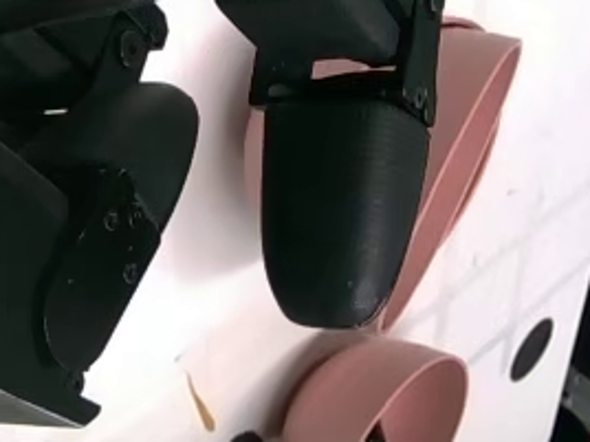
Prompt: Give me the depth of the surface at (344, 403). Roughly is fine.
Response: 43 centimeters

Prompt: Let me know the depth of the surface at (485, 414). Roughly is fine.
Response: 71 centimeters

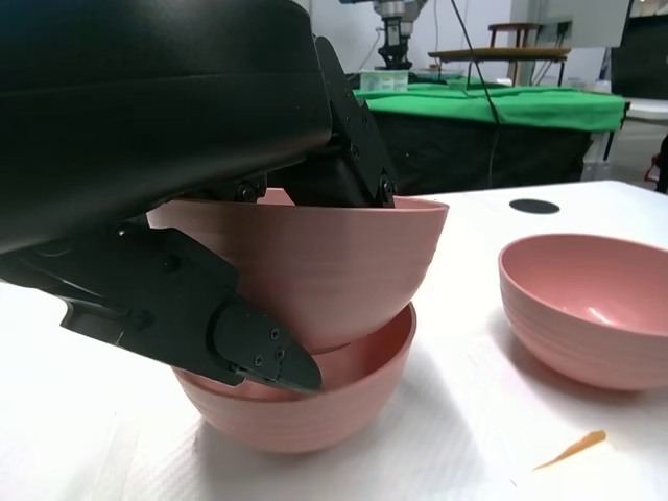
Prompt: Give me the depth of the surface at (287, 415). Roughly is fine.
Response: 15 centimeters

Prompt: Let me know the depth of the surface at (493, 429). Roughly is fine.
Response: 21 centimeters

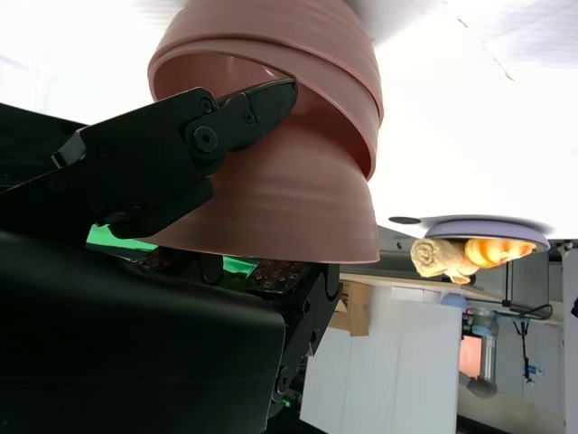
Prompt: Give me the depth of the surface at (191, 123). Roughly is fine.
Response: 10 centimeters

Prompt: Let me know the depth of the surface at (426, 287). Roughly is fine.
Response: 176 centimeters

